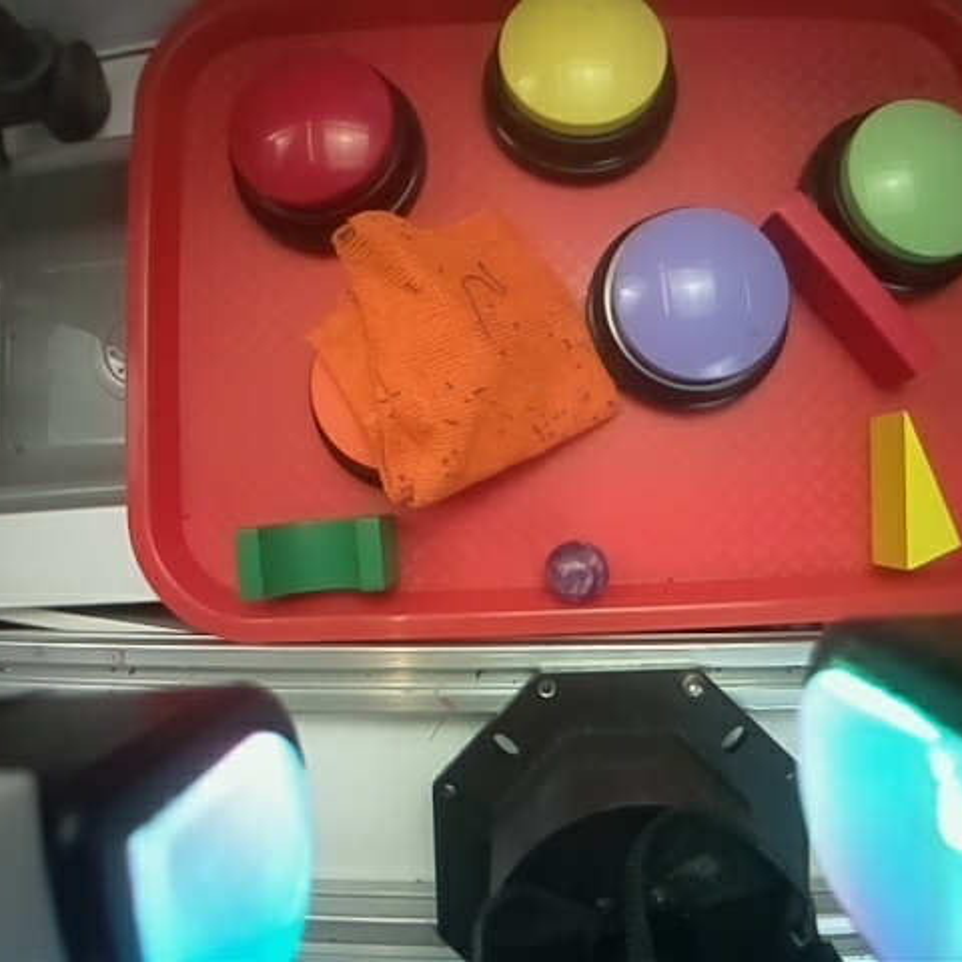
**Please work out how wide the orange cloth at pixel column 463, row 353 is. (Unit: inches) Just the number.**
4.0

